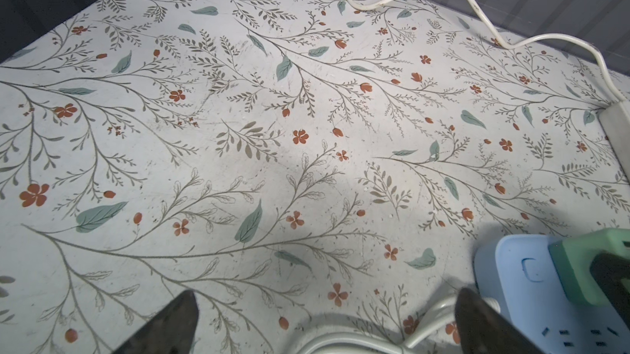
Which way is the blue power strip at (523, 285), left or right of the gripper jaws? -> Right.
How far does the blue power strip at (523, 285) lie from the point of view of this shot, in inches? A rough figure will do. -> ~7 inches.
